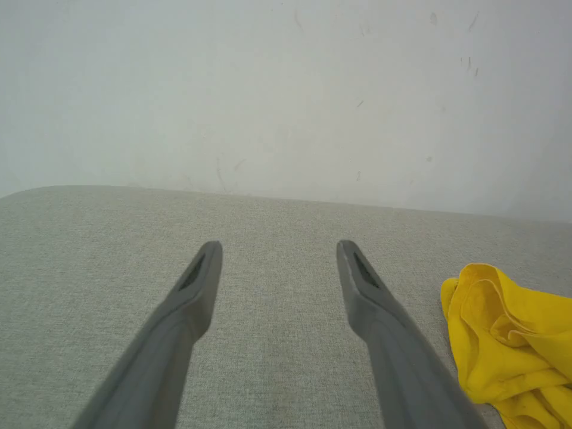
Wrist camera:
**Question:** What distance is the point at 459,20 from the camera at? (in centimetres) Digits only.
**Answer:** 43.8

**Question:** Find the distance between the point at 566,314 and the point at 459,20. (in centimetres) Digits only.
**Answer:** 44.6

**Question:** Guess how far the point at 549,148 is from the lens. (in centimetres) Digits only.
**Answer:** 53.3

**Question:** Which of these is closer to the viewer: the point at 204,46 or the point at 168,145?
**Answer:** point at 204,46

